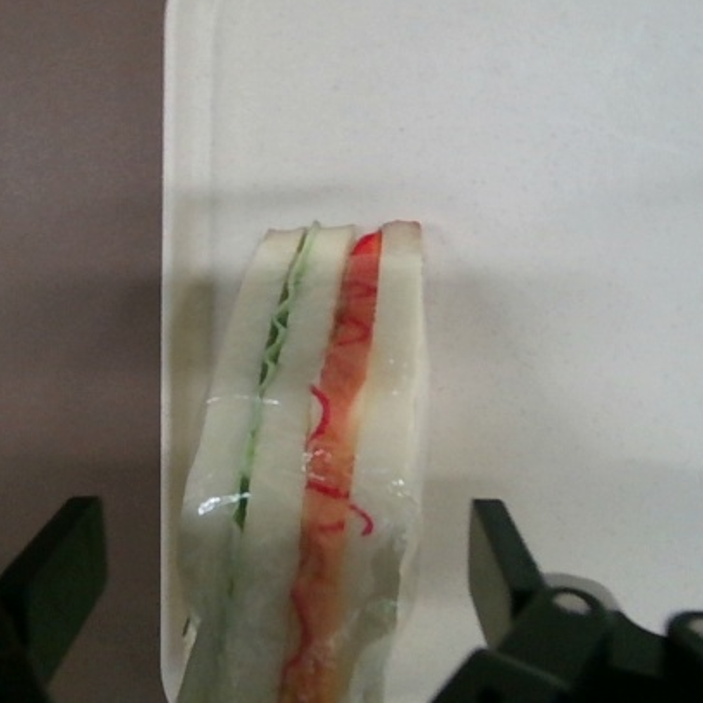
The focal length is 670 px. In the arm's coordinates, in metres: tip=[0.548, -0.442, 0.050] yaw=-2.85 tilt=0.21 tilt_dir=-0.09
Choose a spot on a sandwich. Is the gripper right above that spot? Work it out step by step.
Sandwich: at (311, 444)
Going straight down, the gripper lands at: (291, 511)
Gap right in the image: about 0.008 m
Gap up in the image: about 0.020 m
Image right, in the arm's axes = (cos(yaw), sin(yaw)) = (cos(-2.85), sin(-2.85)) = (-0.958, -0.287)
Image up, in the arm's axes = (-sin(yaw), cos(yaw)) = (0.287, -0.958)
Move = gap right * image right + gap up * image up = 0.008 * (-0.958, -0.287) + 0.020 * (0.287, -0.958) = (-0.002, -0.021) m
New position = tip + move = (0.548, -0.442) + (-0.002, -0.021) = (0.546, -0.463) m
Length of the move = sqrt((-0.002)^2 + (-0.021)^2) = 0.021 m
Lined up (within 0.02 m)? 0.021 >= 0.02, so no
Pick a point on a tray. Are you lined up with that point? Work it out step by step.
Tray: at (614, 82)
Going straight down, the gripper lands at: (291, 511)
Gap right in the image: about 0.080 m
Gap up in the image: about 0.107 m
Image right, in the arm's axes = (cos(yaw), sin(yaw)) = (cos(-2.85), sin(-2.85)) = (-0.958, -0.287)
Image up, in the arm's axes = (-sin(yaw), cos(yaw)) = (0.287, -0.958)
Move = gap right * image right + gap up * image up = 0.080 * (-0.958, -0.287) + 0.107 * (0.287, -0.958) = (-0.046, -0.125) m
New position = tip + move = (0.548, -0.442) + (-0.046, -0.125) = (0.502, -0.567) m
Length of the move = sqrt((-0.046)^2 + (-0.125)^2) = 0.133 m
Lined up (within 0.02 m)? 0.133 >= 0.02, so no
